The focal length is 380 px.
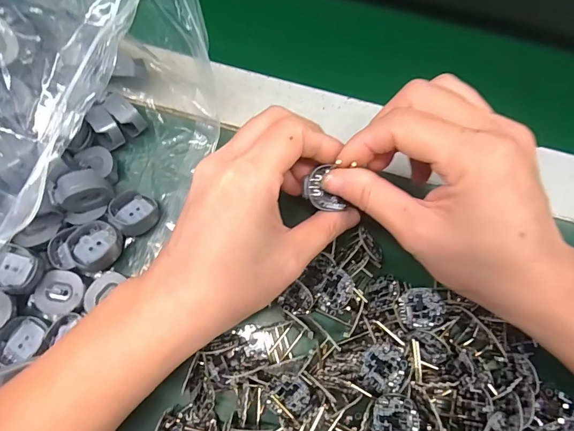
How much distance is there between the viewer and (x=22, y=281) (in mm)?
211

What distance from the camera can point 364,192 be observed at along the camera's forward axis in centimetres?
18.2

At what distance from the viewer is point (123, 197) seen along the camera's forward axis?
236 millimetres

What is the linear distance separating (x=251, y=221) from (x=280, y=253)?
24mm

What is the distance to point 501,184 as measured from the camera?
5.72 inches

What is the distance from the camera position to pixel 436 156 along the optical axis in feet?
0.502

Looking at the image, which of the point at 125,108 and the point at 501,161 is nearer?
the point at 501,161

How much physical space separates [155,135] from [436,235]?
0.644ft

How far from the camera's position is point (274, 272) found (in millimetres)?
176

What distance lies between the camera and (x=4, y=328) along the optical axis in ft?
0.700

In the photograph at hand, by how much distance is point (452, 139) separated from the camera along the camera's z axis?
0.149 m

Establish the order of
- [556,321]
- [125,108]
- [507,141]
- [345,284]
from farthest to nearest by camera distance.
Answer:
[125,108] → [345,284] → [556,321] → [507,141]

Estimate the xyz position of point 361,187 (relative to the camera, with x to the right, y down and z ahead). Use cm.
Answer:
(3.6, -1.3, 18.3)

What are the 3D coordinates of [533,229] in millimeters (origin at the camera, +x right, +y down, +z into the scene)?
(100, 6, 153)

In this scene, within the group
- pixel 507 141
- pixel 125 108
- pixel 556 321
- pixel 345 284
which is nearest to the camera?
pixel 507 141

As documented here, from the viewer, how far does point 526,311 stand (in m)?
0.167

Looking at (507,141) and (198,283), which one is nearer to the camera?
(507,141)

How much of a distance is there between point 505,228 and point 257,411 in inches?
6.31

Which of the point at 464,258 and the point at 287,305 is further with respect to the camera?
the point at 287,305

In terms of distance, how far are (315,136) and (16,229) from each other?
0.134 meters

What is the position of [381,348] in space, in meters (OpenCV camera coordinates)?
(0.050, 0.070, 0.198)

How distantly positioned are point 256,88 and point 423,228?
16.4cm

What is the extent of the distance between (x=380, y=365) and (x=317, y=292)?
0.050 meters
